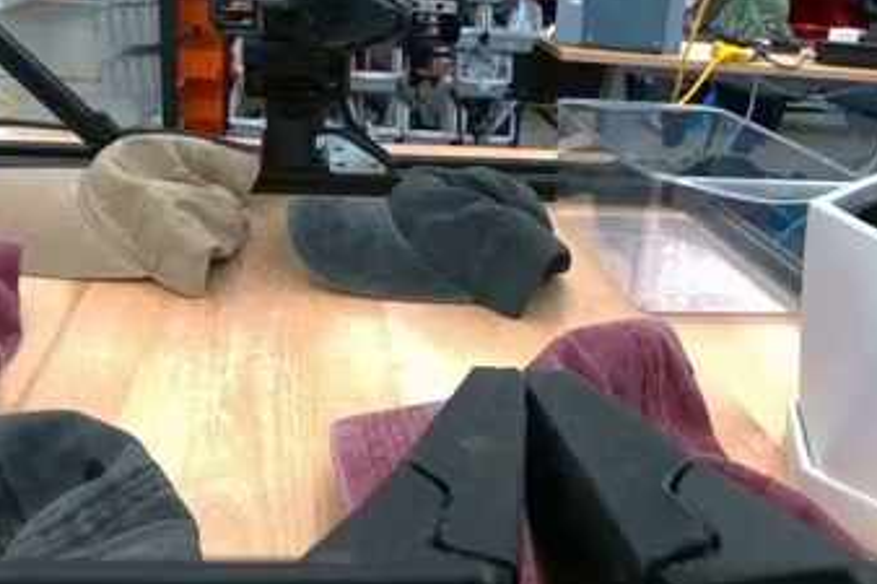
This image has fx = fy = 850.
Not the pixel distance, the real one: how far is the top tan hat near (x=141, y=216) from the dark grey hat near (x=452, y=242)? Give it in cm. 20.0 cm.
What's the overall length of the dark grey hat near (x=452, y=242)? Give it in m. 0.196 m.
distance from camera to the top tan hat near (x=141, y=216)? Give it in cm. 53.6 cm.
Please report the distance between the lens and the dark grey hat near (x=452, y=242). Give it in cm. 55.3 cm.
